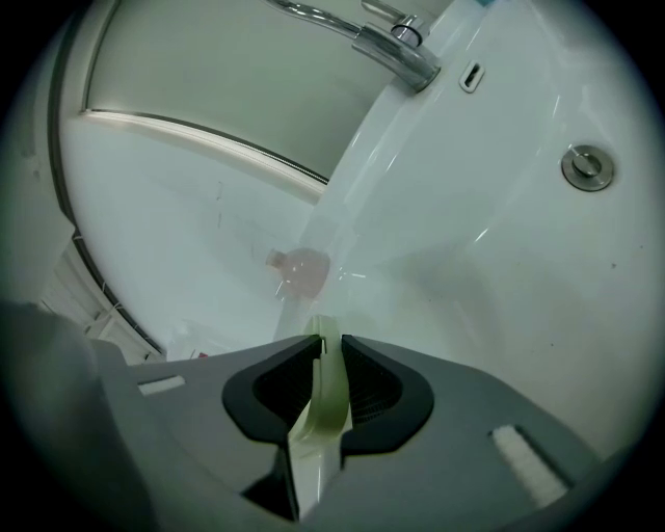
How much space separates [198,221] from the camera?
0.304m

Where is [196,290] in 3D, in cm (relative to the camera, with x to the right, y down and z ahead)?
(-51.2, 10.3, 46.6)

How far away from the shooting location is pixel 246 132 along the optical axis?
12.03 inches

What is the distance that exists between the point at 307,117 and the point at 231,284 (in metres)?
0.498

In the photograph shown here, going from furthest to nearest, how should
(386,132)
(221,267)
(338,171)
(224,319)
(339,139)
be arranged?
(224,319)
(221,267)
(339,139)
(338,171)
(386,132)

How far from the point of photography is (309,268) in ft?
0.774

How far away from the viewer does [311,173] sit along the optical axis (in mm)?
361

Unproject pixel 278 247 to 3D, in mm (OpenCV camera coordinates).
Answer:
(-125, -33, 336)

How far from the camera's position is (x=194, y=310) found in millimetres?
563

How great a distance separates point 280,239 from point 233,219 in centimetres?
11.4

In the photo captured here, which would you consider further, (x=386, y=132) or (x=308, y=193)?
(x=308, y=193)

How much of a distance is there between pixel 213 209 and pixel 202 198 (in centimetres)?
3.6

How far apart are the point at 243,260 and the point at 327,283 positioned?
0.848 feet

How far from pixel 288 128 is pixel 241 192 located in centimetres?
21.0

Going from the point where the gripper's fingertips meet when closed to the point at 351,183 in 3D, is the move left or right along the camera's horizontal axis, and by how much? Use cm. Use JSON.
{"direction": "right", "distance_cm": 3.1}

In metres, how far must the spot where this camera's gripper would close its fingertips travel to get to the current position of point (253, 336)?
0.691

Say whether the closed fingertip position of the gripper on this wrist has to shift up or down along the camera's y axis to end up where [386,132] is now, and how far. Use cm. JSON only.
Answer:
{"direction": "up", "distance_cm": 22.4}

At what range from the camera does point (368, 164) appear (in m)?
0.192

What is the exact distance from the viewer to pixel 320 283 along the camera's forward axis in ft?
0.782

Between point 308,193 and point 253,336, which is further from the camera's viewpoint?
point 253,336

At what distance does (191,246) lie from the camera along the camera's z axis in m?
0.349

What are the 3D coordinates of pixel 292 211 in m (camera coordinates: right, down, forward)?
(-0.082, -0.097, 0.286)

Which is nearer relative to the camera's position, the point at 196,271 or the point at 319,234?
the point at 319,234

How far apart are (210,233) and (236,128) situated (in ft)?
0.935

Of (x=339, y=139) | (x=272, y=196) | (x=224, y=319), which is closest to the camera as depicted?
(x=272, y=196)

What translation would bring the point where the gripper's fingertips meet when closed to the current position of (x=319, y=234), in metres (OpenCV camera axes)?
(-0.022, -0.104, 0.175)

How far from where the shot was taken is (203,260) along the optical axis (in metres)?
0.376
